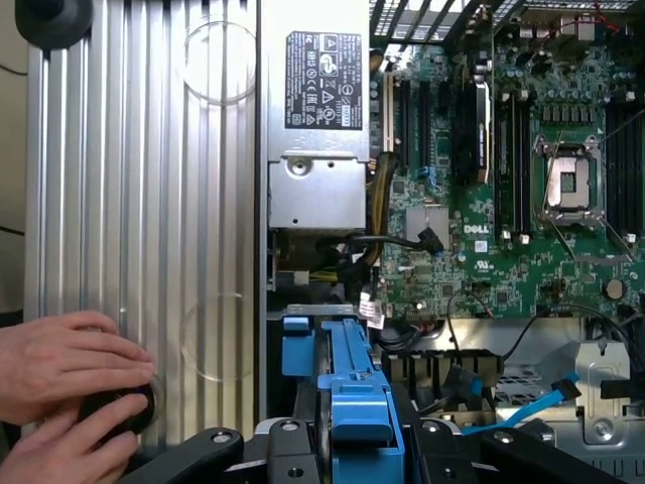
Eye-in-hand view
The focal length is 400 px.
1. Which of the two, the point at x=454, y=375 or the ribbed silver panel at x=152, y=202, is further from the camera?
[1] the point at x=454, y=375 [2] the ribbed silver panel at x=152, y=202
[2]
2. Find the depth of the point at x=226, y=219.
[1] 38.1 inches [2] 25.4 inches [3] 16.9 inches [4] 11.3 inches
[3]
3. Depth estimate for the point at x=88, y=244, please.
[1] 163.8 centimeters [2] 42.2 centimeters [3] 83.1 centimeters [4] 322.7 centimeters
[2]
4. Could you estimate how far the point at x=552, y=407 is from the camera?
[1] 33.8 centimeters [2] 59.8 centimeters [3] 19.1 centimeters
[1]
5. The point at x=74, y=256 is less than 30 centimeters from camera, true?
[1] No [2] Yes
[1]
